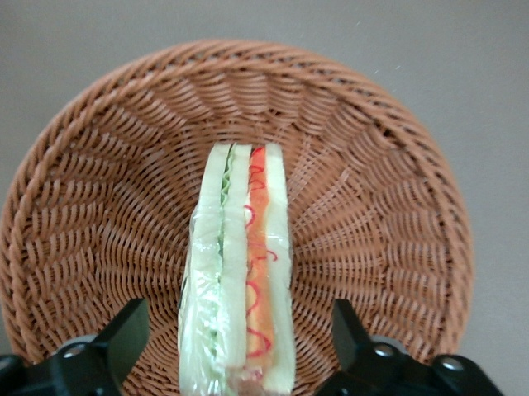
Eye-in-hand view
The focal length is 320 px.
sandwich position in the image: x=240, y=272
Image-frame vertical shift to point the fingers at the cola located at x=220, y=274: Not in frame.
